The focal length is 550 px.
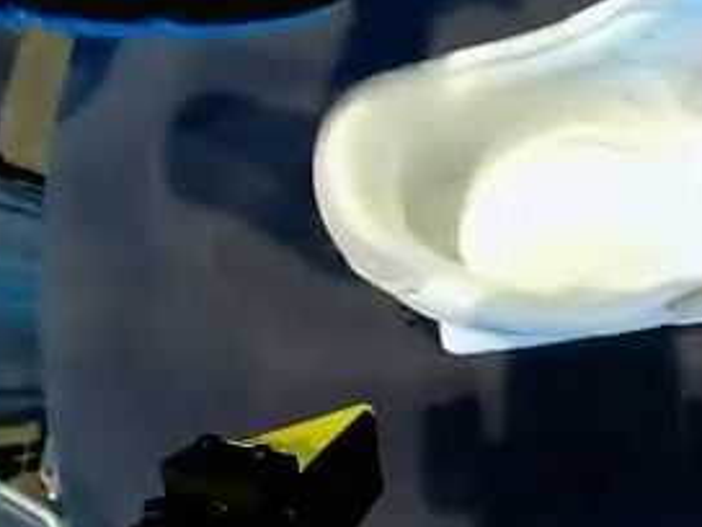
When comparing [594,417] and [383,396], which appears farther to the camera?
[383,396]

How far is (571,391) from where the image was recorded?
0.20 m

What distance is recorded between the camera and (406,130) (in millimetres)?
134

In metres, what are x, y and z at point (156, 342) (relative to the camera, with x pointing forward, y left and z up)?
(0.295, 0.114, -0.044)

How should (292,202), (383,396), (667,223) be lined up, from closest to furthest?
(667,223) < (383,396) < (292,202)

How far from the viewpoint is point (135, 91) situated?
329 mm

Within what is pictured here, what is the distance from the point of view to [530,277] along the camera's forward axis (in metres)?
0.18

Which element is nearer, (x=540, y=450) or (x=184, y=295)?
(x=540, y=450)

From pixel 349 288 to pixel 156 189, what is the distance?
14.2 centimetres

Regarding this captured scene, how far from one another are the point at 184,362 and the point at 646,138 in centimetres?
24.8

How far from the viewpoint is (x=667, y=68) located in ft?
0.44

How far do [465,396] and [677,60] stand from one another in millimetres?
153

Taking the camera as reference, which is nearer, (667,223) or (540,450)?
(667,223)

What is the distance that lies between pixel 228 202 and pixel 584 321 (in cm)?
20.5

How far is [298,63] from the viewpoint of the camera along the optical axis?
0.27 metres

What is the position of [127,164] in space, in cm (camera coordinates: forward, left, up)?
(32.2, 14.6, 5.6)

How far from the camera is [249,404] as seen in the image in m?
0.26

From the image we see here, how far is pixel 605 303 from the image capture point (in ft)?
0.38

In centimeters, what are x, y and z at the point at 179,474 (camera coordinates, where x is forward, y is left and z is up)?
(8.5, 3.2, -3.4)

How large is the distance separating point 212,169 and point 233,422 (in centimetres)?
12.8

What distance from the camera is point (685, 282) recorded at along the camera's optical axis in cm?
10.2

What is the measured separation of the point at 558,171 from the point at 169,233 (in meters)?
0.21

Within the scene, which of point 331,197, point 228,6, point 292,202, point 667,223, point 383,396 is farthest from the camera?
point 292,202
